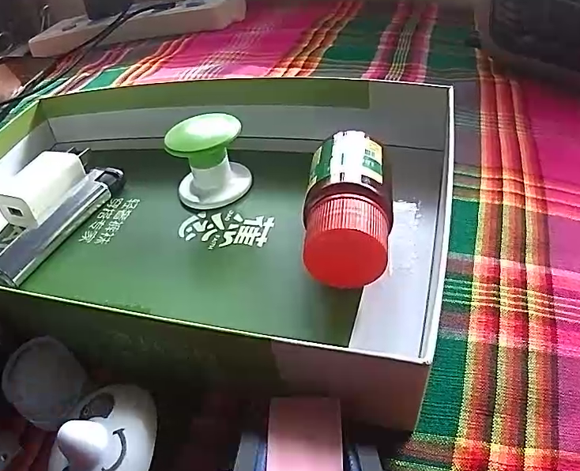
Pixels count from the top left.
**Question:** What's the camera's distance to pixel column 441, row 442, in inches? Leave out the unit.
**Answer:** 4.8

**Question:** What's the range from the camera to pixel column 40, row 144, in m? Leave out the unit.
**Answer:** 0.278

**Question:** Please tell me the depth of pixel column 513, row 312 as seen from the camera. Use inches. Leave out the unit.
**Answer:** 6.0

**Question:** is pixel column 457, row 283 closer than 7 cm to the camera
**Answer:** No

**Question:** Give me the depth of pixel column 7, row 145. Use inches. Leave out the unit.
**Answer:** 9.9

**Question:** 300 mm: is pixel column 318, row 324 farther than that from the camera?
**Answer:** No

